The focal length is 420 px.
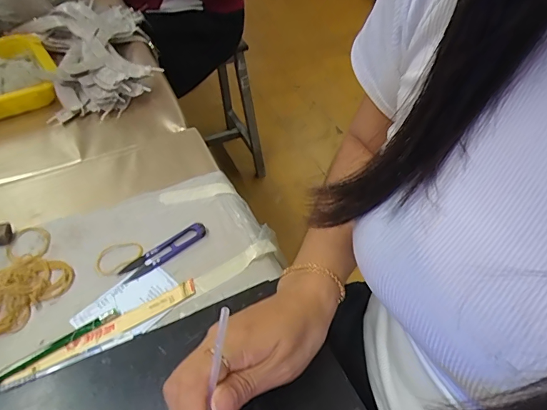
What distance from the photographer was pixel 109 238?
18.60 inches

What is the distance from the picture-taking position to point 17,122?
624 millimetres

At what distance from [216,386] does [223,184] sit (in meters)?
0.31

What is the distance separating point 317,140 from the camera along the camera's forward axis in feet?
5.97

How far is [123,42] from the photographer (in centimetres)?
77.0

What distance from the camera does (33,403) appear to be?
31.1cm

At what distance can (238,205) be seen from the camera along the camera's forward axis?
0.50m

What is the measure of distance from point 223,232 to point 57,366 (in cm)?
20.3

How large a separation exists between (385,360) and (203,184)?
29.6 centimetres

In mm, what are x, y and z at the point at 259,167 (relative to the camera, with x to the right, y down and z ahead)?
(-53, -142, 1603)

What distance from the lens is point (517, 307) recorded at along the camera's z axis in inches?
7.51

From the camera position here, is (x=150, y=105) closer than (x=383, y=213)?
No

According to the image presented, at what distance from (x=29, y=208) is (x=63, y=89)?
0.22m

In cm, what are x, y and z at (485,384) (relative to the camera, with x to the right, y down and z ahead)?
(10.1, 8.6, 20.1)

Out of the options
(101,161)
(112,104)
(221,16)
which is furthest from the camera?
(221,16)

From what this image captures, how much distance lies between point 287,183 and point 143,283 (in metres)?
1.23

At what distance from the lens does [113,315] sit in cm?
40.2

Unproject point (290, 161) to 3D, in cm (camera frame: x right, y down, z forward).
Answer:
(6.9, -17.7, 172.8)

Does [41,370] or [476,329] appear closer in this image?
[476,329]

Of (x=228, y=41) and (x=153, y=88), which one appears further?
(x=228, y=41)

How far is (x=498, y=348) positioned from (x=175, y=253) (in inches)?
13.18

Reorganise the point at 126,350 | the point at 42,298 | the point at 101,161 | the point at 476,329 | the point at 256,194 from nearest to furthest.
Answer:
the point at 476,329 < the point at 126,350 < the point at 42,298 < the point at 101,161 < the point at 256,194

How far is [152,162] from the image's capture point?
22.30 inches
